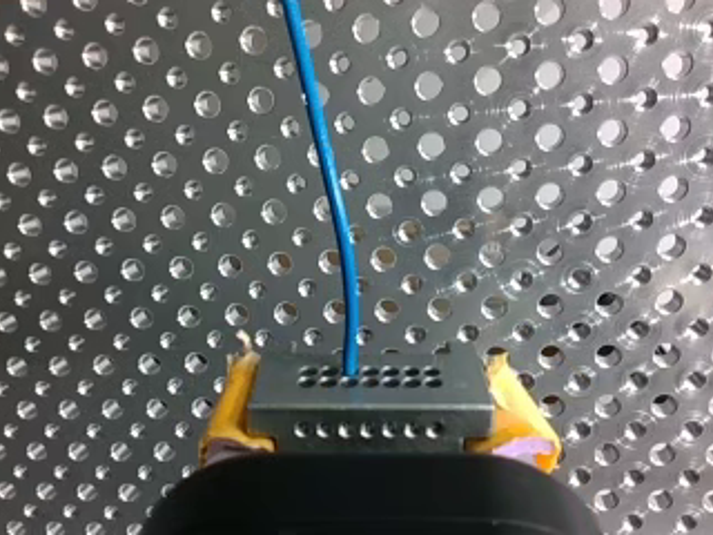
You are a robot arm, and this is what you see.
Estimate depth: the spot at [190, 181]. Answer in cm. Write numbers in words.
Answer:
Twenty-five centimetres.
Estimate depth: the spot at [415, 70]. Answer in cm. Write numbers in words.
Answer:
Twenty-three centimetres.
Guess how far the spot at [208, 302] is from the lens. Answer in cm. Write numbers in words.
Answer:
Twenty-seven centimetres.
Is it the case that the spot at [544, 34] is closer to the camera than the spot at [12, 94]?
Answer:
Yes.
I'd like to know the distance between the spot at [190, 181] and the spot at [620, 130]. Answer in cm. Write numbers in words.
Answer:
Fifteen centimetres.
distance camera the spot at [598, 348]
Answer in cm. Write numbers in words.
Answer:
Twenty-five centimetres.
Determine whether the spot at [620, 130] is located at a distance greater than 29 centimetres from the camera.
Answer:
No.
What's the as-the-crow-flies distance from the spot at [598, 348] to the spot at [415, 70]? Answer in cm. Write numbers in words.
Answer:
Twelve centimetres.
